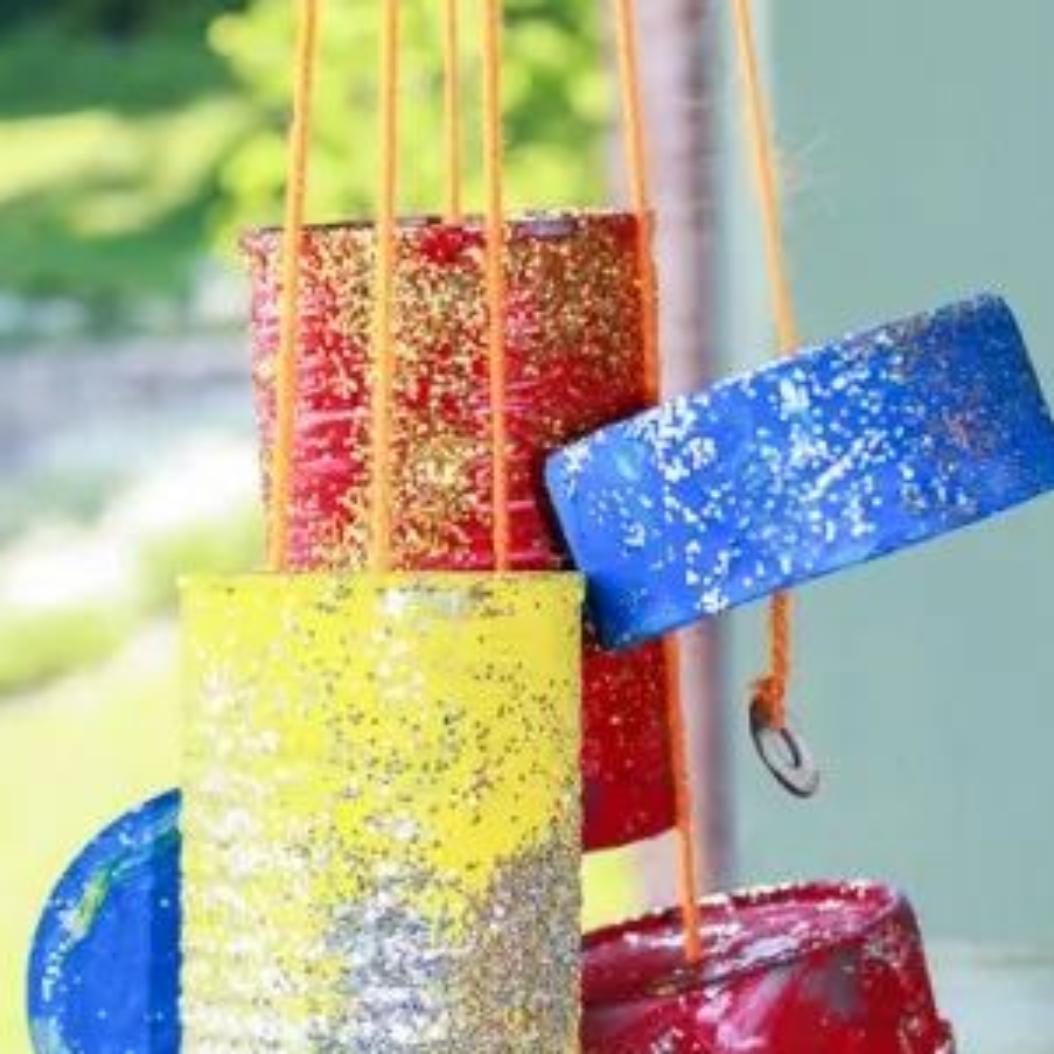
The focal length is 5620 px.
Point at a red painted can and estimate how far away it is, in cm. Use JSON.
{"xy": [453, 428], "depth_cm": 101.6}
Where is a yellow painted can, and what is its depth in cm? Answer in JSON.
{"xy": [379, 891], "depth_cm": 94.2}
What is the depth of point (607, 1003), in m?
1.039
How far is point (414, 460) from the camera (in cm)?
101.3
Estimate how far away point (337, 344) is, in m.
1.028
